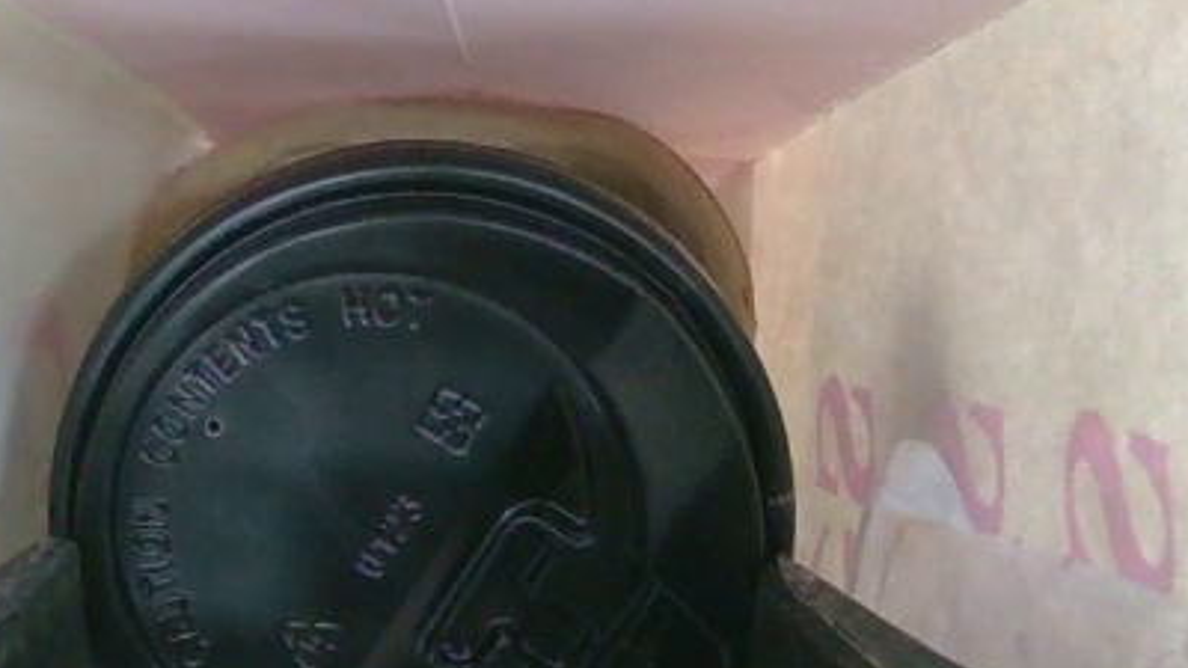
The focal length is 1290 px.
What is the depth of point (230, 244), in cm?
14.0
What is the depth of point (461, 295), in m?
0.14
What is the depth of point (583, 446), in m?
0.14
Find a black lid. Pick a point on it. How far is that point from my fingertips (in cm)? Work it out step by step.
Where the fingertips would meet: at (415, 588), depth ≈ 14.9 cm
Black lid: at (426, 458), depth ≈ 14.3 cm
Ahead = object depth − fingertip depth = 14.3 − 14.9 = -0.6 cm
Right of the fingertips ≈ 0.1 cm
Down from the fingertips ≈ -1.5 cm
Straight-line distance = √(ahead² + right² + down²) = √((-0.6)² + 0.1² + (-1.5)²) = 1.6 cm
